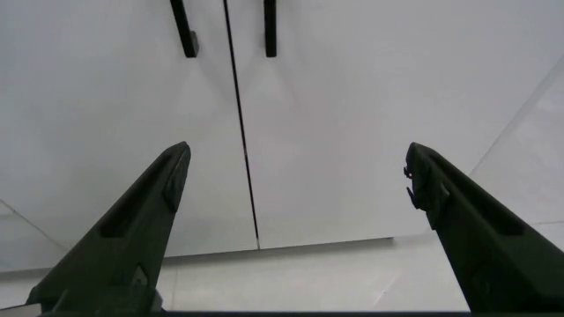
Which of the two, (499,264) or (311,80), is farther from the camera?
(311,80)

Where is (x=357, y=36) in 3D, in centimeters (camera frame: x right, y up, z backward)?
(7.8, 12.2, -28.6)

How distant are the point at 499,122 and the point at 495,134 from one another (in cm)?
2.1

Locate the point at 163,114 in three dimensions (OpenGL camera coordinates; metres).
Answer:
(-0.137, 0.053, -0.340)

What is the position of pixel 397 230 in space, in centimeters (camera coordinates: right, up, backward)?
(24.1, -14.7, -58.3)

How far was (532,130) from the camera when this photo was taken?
17.41 inches

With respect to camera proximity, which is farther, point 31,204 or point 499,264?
point 31,204

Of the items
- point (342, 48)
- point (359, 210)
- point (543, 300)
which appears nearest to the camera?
point (543, 300)

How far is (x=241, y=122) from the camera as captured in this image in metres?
0.357

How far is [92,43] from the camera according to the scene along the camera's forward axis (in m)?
0.273

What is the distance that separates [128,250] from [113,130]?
331 millimetres

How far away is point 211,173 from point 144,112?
4.96 inches

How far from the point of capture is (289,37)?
0.282 metres

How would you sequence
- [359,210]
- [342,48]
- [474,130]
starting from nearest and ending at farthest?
[342,48], [474,130], [359,210]

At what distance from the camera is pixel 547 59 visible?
318 millimetres

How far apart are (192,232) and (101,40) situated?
0.361 meters

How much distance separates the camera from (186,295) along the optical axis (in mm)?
618

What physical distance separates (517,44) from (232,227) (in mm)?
479

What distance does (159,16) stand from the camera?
260 millimetres

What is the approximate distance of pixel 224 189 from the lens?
0.447 meters

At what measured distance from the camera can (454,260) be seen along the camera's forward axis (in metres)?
0.091

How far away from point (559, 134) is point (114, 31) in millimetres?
644

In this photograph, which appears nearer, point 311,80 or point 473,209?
point 473,209
